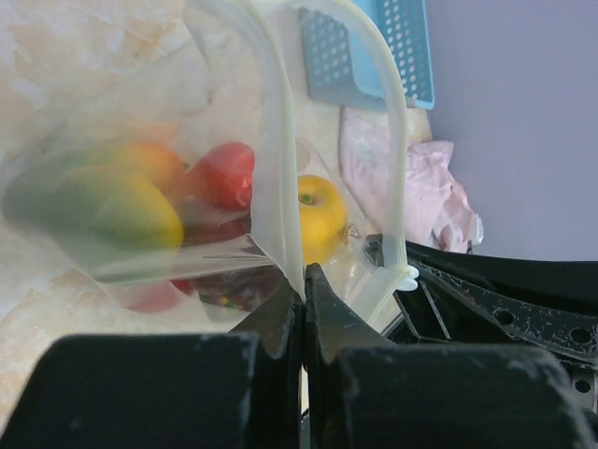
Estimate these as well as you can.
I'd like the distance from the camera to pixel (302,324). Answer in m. I'd say 0.09 m.
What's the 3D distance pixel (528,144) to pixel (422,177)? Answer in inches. Roughly 10 in.
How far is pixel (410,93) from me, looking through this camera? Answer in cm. Its depth is about 59 cm.
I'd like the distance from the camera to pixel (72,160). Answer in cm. Its depth is about 29 cm.
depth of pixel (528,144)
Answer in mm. I'd say 684 mm.
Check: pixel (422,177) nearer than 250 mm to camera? nope
